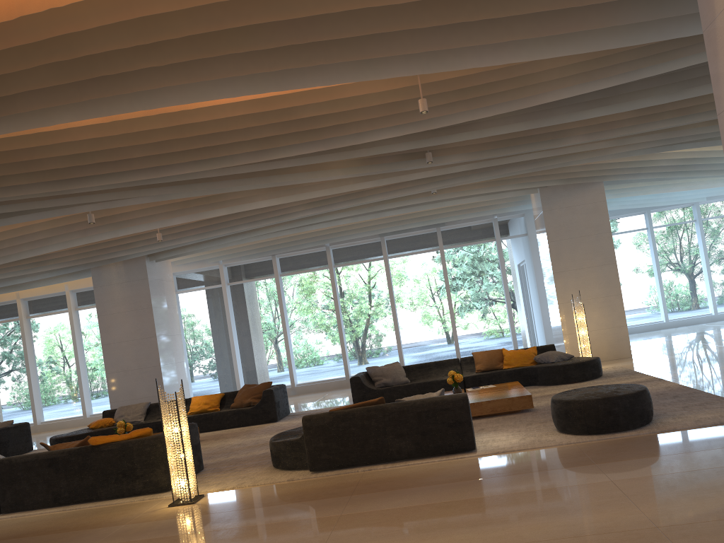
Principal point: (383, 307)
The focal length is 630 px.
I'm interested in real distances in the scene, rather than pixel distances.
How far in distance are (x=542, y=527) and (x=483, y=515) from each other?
0.49m

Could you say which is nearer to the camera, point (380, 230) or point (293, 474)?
point (293, 474)

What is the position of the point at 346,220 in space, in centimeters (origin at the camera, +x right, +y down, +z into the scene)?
(-74, -174, 1259)

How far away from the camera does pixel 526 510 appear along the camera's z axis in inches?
164

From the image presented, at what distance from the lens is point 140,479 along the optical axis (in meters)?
6.41

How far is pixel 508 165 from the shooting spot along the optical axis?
33.3 feet

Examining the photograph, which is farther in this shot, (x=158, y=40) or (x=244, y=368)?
(x=244, y=368)

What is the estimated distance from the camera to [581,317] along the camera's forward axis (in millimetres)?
11339

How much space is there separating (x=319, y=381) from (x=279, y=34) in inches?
448

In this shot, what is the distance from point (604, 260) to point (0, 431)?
462 inches

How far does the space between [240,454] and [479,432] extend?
123 inches

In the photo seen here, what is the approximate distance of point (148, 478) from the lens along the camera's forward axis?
21.0 ft

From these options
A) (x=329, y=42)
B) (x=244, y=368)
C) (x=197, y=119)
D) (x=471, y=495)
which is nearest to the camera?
(x=471, y=495)

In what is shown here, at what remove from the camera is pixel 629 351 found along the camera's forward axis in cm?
1231

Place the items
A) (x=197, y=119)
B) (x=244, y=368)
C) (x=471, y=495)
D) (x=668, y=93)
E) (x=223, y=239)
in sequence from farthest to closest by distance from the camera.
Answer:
(x=244, y=368) > (x=223, y=239) > (x=668, y=93) > (x=197, y=119) > (x=471, y=495)

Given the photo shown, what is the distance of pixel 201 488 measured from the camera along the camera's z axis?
20.9 ft

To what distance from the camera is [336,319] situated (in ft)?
50.5

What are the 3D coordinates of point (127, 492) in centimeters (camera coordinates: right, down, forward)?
(-262, 189, 643)

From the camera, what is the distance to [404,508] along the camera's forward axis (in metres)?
4.63

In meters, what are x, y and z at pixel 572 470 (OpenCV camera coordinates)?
(1.49, 1.29, 4.95)

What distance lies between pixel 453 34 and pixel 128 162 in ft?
13.4

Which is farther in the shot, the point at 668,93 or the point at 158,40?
the point at 668,93

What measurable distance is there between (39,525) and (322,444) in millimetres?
2726
